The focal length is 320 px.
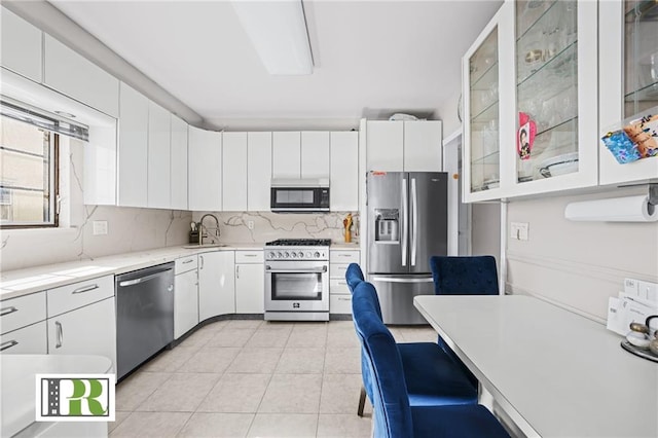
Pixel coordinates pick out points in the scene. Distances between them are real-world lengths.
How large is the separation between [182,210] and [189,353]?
5.87 feet

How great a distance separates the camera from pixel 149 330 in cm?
262

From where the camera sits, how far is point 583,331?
4.00 feet

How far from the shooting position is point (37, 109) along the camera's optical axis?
204 cm

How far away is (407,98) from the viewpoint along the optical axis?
12.0 ft

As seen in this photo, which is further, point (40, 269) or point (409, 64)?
point (409, 64)

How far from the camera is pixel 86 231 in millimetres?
2639

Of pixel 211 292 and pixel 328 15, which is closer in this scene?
pixel 328 15

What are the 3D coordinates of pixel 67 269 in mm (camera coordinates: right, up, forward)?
(-1745, -339, 2131)

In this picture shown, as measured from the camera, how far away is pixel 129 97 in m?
2.66

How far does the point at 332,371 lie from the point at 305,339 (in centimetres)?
73

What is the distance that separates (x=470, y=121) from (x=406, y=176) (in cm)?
146

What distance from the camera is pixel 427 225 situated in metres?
3.54

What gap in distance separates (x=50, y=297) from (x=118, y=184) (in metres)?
1.11

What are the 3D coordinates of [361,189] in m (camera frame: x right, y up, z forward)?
(0.39, 0.36, 3.88)

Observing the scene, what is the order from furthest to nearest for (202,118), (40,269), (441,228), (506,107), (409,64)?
(202,118) > (441,228) > (409,64) > (40,269) > (506,107)

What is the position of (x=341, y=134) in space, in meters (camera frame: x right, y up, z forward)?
(0.16, 1.08, 4.08)

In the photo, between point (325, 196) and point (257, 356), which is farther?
point (325, 196)

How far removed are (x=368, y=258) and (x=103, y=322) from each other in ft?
8.12

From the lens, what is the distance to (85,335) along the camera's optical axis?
1.97 metres

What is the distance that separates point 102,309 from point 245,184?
2309mm

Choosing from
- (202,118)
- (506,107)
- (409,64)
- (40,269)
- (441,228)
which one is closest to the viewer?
(506,107)

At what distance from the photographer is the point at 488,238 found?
3168mm
